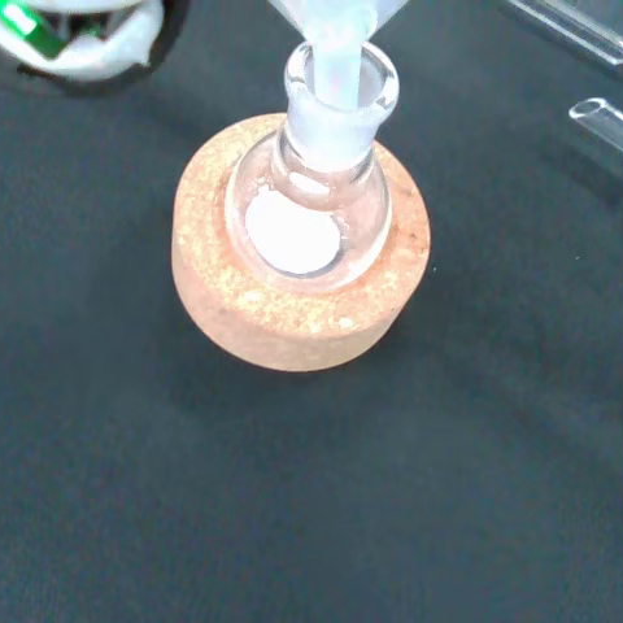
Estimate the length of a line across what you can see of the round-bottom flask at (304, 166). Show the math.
Physical size: about 4.3 cm
Opposite edges: (238, 163), (382, 171)
Apparent size = sqrt((382 - 238)^2 + (171 - 163)^2) = 144 px
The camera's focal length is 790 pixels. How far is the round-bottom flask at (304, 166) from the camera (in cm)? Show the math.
Distance = focal length * physical size / apparent size = 790 * 4.3 / 144 = 23.6 cm
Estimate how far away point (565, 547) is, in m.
0.24
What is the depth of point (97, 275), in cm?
25.0
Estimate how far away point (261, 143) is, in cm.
23.0
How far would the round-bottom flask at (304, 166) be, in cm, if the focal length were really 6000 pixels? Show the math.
Distance = focal length * physical size / apparent size = 6000 * 4.3 / 144 = 179.2 cm
